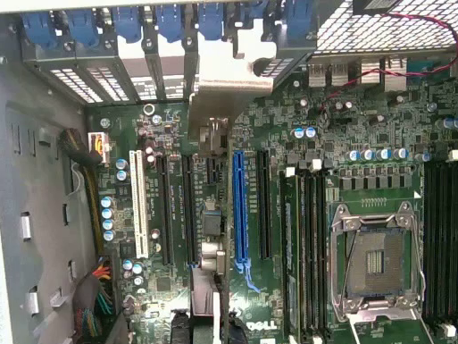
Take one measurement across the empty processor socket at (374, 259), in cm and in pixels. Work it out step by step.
Actual span ~ 7.7 cm
Edges: (332, 262), (418, 257)
Span in pixels = sqrt((418 - 332)**2 + (262 - 257)**2) = 86 px
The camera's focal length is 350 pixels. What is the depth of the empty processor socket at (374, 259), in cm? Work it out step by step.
Distance from the camera = focal length * actual span / span in pixels = 350 * 7.7 / 86 = 31.3 cm
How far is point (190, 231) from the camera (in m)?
0.30
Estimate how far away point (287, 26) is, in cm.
16.1
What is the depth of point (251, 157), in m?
0.30
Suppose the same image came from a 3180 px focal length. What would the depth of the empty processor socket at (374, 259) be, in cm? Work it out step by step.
Distance from the camera = focal length * actual span / span in pixels = 3180 * 7.7 / 86 = 284.7 cm
